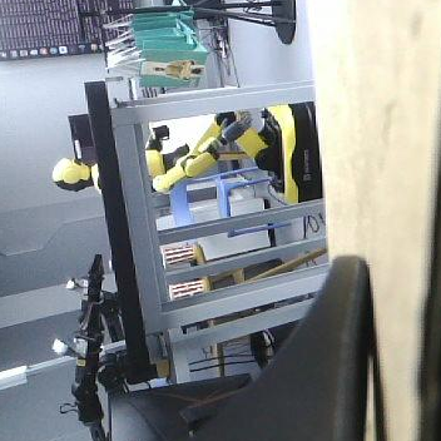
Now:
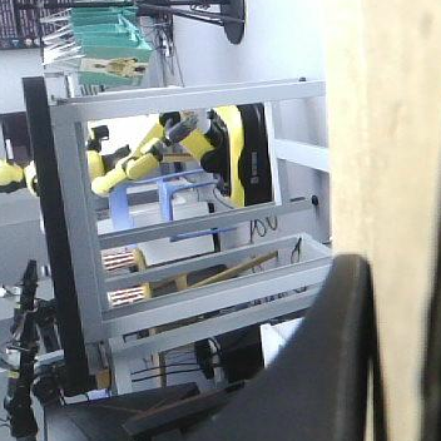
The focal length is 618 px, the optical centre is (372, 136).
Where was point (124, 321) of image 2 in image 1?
[183, 313]
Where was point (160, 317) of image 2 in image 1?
[218, 309]
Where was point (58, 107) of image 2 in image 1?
[118, 109]
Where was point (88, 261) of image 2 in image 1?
[148, 255]
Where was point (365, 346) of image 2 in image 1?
on the gripper
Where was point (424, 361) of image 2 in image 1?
on the gripper
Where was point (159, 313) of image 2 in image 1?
[217, 306]
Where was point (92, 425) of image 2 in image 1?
[151, 412]
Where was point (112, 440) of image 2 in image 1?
[171, 426]
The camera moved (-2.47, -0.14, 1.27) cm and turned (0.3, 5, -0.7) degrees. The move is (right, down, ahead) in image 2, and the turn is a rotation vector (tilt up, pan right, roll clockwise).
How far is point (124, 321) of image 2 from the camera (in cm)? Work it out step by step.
In image 1: (183, 313)
Lens distortion: small
Corrected for the turn = (183, 313) rotated by (-0.3, -5, 0.7) degrees = (120, 319)
Disparity in x = 120 - 124 = -4 px, too small to triangulate
Depth ≈ 213.0 cm
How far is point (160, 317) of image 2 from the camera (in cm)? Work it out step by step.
In image 1: (218, 309)
Lens distortion: small
Corrected for the turn = (218, 309) rotated by (-0.3, -5, 0.7) degrees = (157, 315)
Disparity in x = 157 - 160 = -3 px, too small to triangulate
Depth ≈ 217.6 cm
